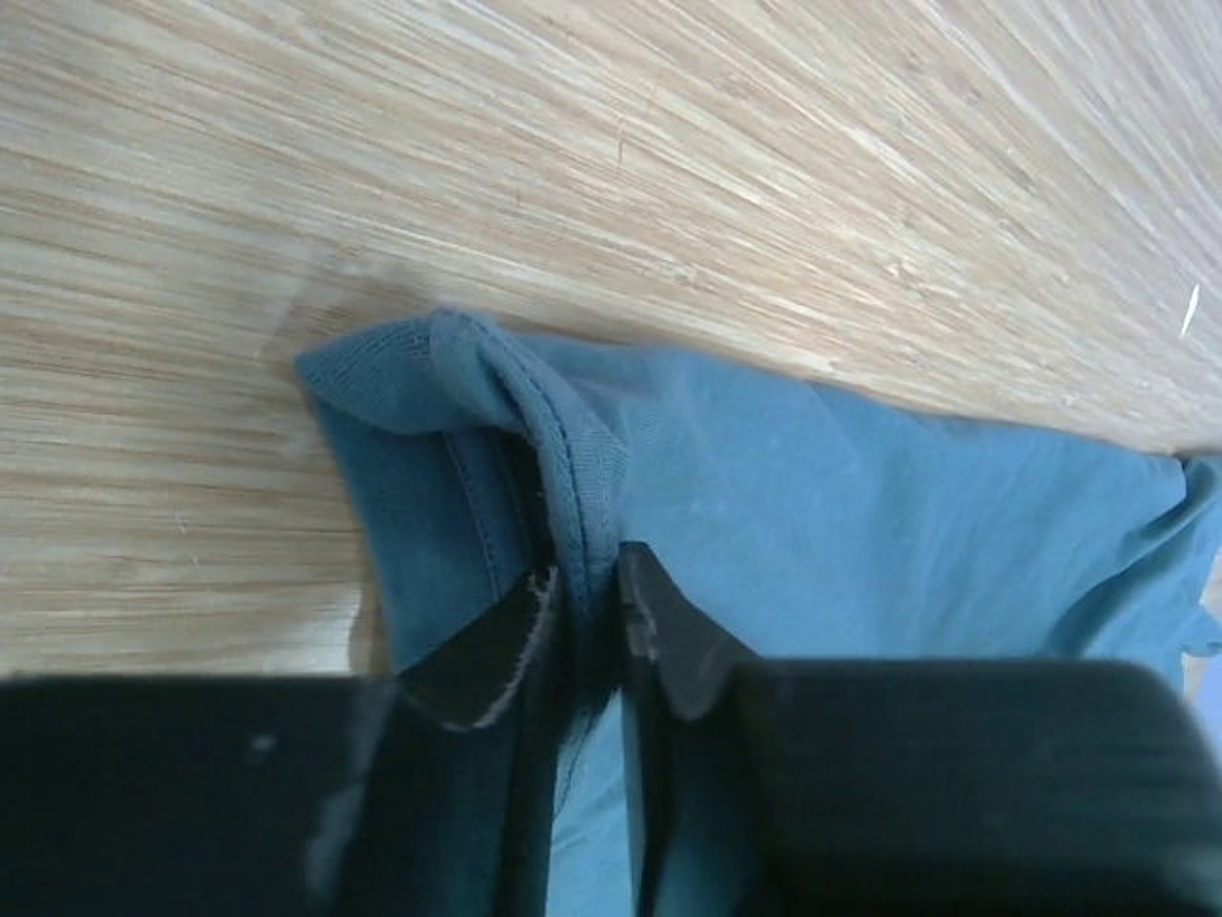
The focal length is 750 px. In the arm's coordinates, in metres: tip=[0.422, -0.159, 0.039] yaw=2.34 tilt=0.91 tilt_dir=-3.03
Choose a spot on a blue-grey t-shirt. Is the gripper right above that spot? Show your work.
Blue-grey t-shirt: pixel (841, 516)
Going straight down, the gripper lands at: (534, 528)
Offset right in the picture ≈ 0.112 m
Offset up in the picture ≈ -0.017 m
Picture right, in the arm's axes = (cos(yaw), sin(yaw)) = (cos(2.34), sin(2.34)) = (-0.696, 0.718)
Picture up, in the arm's axes = (-sin(yaw), cos(yaw)) = (-0.718, -0.696)
Move = offset right × picture right + offset up × picture up = 0.112 × (-0.696, 0.718) + (-0.017) × (-0.718, -0.696) = (-0.066, 0.092) m
New position = tip + move = (0.422, -0.159) + (-0.066, 0.092) = (0.356, -0.067) m
Distance to move = √((-0.066)² + 0.092²) = 0.113 m
Lined up (within 0.02 m)? 0.113 ≥ 0.02, so no
